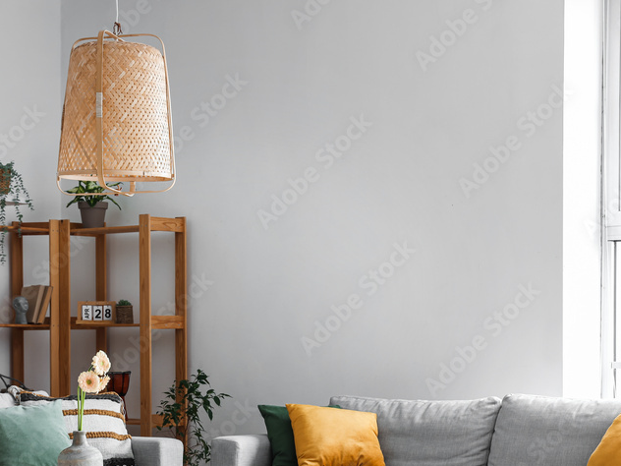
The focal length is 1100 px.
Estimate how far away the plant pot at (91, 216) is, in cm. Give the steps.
Edge pixels: (77, 203), (108, 203)
True span ≈ 18.8 cm
Span in the image = 108 − 77 = 31 px
Depth = focal length × true span / span in the image = 1100 × 18.8 / 31 = 667.1 cm
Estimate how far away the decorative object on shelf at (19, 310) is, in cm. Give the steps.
Edge pixels: (20, 295), (20, 323)
True span ≈ 16.1 cm
Span in the image = 323 − 295 = 28 px
Depth = focal length × true span / span in the image = 1100 × 16.1 / 28 = 632.5 cm
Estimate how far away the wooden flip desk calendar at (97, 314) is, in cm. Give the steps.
Edge pixels: (77, 313), (114, 313)
True span ≈ 21.3 cm
Span in the image = 114 − 77 = 37 px
Depth = focal length × true span / span in the image = 1100 × 21.3 / 37 = 633.2 cm
